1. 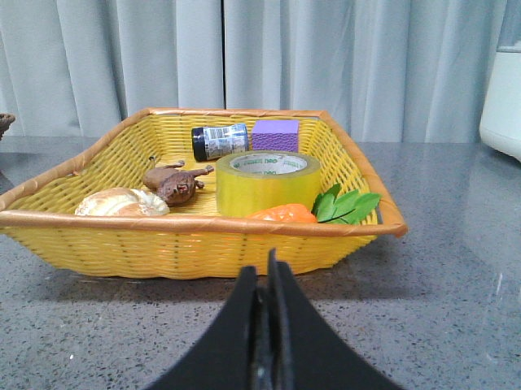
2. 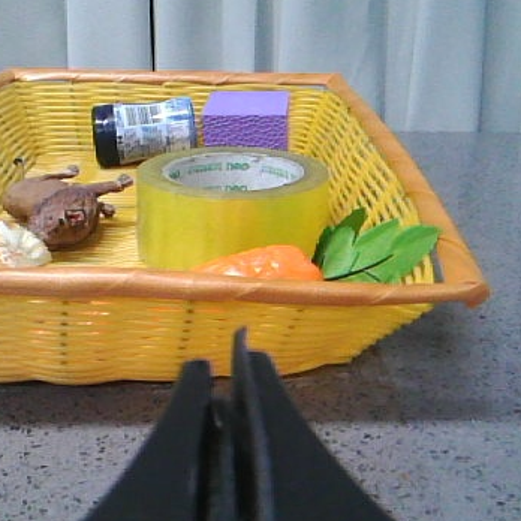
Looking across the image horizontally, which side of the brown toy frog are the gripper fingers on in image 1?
right
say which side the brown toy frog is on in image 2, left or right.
left
